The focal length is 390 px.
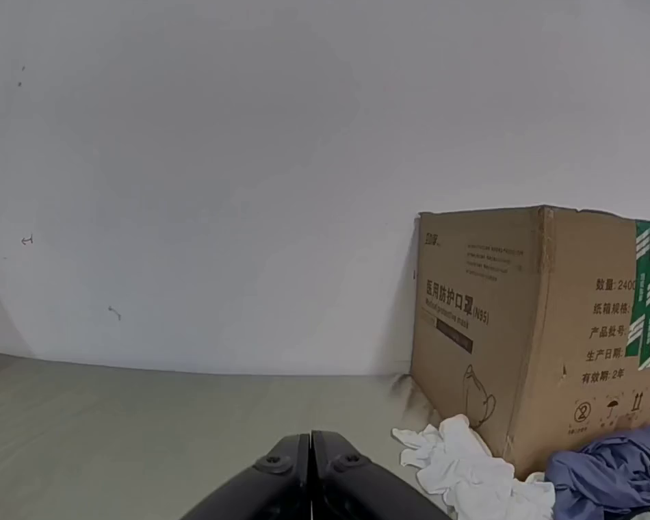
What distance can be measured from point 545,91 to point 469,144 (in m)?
0.392

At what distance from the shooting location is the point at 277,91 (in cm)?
107.3

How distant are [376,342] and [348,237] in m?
0.331

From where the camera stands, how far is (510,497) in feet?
1.625

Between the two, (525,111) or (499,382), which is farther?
(525,111)

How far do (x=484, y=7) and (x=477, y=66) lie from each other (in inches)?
9.81

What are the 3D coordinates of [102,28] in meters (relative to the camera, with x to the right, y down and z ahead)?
(-0.726, -0.768, 0.999)

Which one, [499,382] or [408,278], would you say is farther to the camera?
[408,278]

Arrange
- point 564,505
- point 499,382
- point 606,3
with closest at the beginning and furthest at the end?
point 564,505 < point 499,382 < point 606,3

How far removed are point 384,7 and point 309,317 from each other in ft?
3.310

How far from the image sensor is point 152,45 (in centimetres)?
102.3

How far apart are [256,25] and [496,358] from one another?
111.5 centimetres

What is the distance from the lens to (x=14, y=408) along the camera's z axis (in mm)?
699

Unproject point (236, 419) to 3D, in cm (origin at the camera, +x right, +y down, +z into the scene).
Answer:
(-20.2, 36.5, 82.7)

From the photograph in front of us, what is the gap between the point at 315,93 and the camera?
108.3cm

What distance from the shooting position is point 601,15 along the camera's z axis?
113.7cm

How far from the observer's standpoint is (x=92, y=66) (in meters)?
1.008

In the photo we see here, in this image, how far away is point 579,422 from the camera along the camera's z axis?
1.866 ft

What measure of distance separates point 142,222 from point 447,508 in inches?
41.44

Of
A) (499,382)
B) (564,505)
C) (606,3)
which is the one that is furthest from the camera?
(606,3)

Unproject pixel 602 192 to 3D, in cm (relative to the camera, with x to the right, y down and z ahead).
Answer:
(102.4, -25.3, 119.0)

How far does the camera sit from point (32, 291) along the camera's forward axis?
41.44 inches

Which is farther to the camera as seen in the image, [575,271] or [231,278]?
[231,278]
